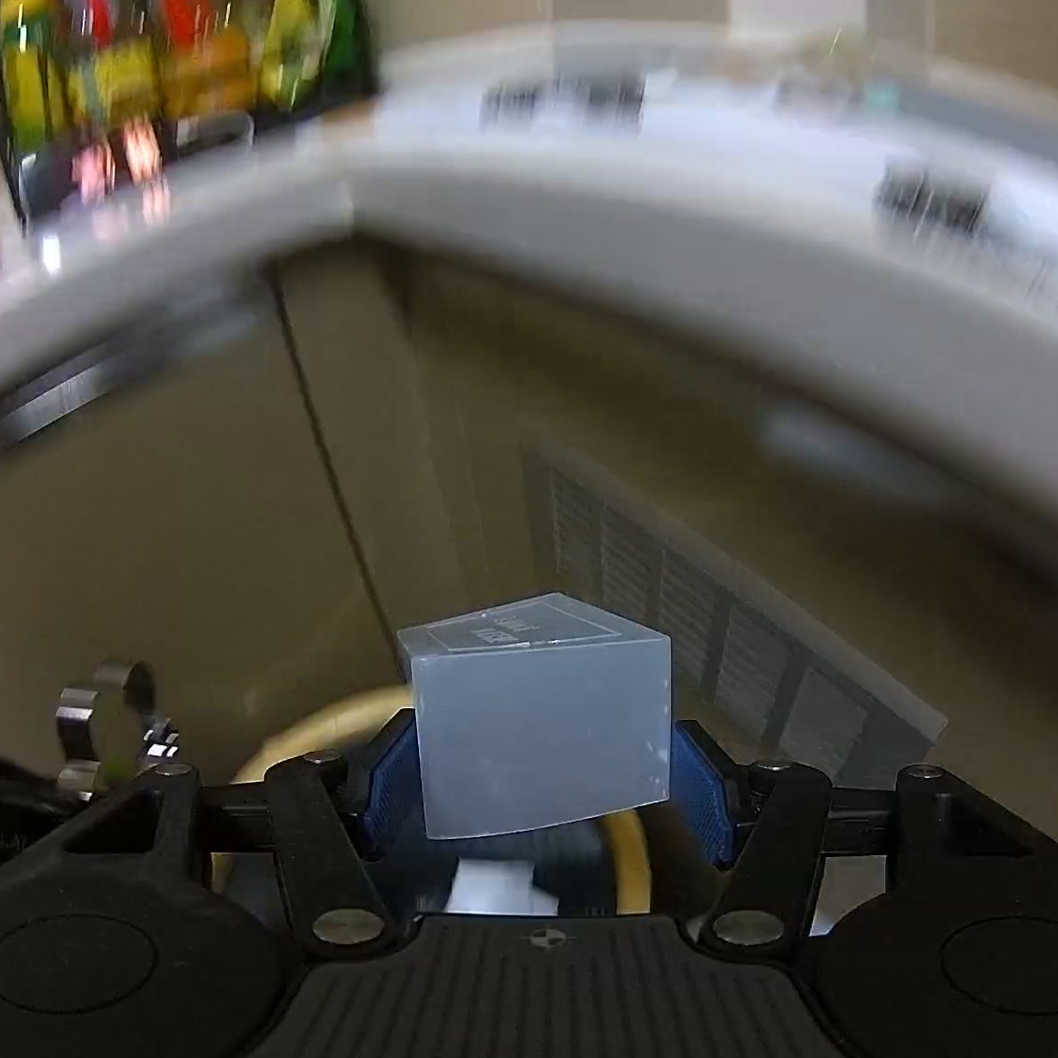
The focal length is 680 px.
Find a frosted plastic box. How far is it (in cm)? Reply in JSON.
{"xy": [544, 703], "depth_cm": 12.3}
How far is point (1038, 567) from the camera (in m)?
0.12
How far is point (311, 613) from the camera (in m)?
0.44
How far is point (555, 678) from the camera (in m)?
0.12
